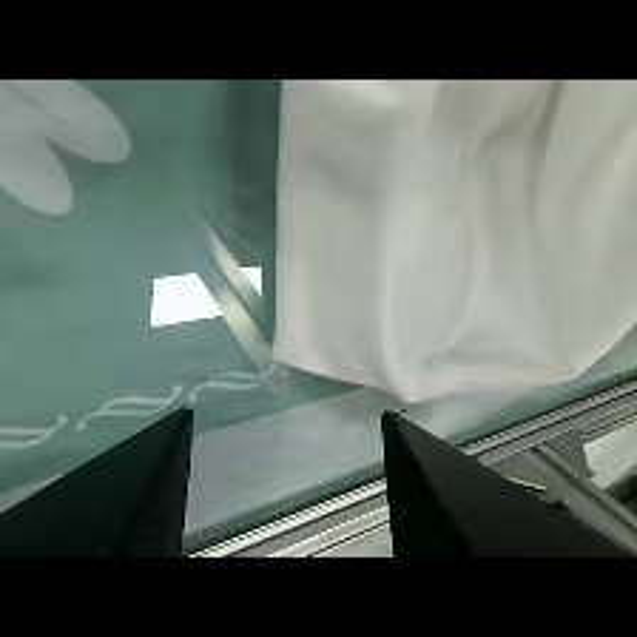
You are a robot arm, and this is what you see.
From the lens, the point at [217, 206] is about 21 cm away.
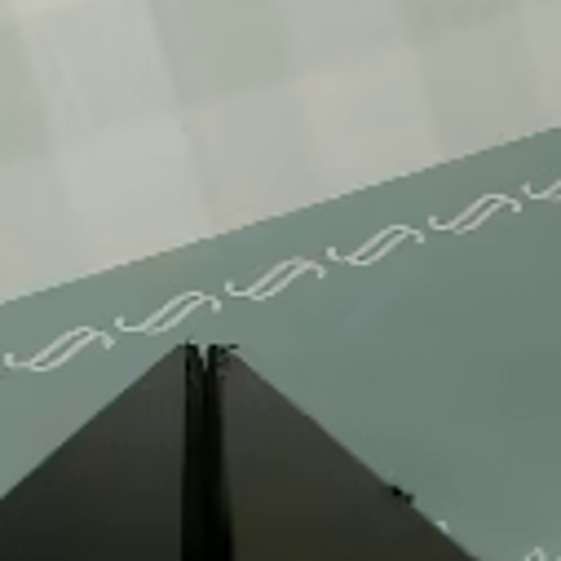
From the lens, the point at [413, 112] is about 34 cm away.
